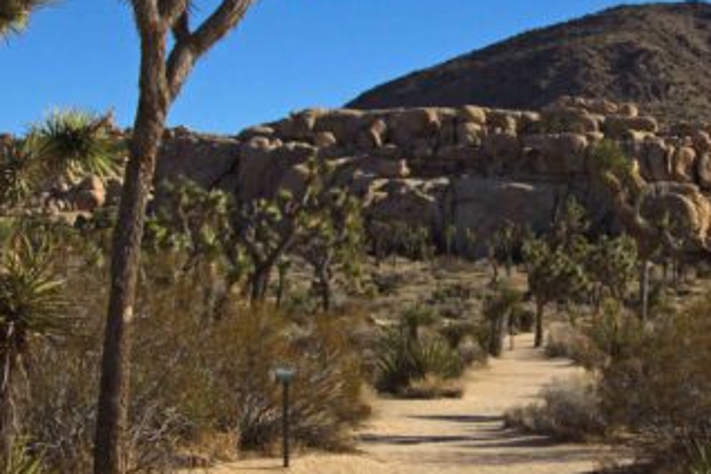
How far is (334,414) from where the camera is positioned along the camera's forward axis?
19843 millimetres

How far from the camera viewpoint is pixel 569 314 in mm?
53224

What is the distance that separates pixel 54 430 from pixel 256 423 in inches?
199

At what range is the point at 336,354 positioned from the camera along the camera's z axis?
20963 mm

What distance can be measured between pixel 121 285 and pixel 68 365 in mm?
2432

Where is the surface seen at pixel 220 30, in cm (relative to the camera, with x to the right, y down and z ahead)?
(-129, -198, 1290)

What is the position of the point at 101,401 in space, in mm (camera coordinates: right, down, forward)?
(-2377, 1554, 12538)

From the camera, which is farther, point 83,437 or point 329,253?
point 329,253

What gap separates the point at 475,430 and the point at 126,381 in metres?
11.2

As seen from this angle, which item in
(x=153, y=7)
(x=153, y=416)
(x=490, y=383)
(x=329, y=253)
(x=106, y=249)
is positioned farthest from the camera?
(x=329, y=253)

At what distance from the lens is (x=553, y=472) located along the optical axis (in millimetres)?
17460

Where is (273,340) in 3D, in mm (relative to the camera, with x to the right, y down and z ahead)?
(-1164, 1504, 19026)

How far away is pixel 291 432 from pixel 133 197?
7498mm

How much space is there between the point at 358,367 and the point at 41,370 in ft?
27.8

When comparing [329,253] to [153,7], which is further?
[329,253]

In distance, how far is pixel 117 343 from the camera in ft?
40.9

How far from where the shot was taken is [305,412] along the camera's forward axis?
19.3 meters

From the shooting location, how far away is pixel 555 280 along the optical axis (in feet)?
168

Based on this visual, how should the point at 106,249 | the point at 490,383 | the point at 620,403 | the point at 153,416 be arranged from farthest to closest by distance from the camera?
the point at 490,383
the point at 106,249
the point at 620,403
the point at 153,416

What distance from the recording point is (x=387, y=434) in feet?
71.3

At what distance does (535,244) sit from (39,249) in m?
47.6

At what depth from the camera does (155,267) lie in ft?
64.0
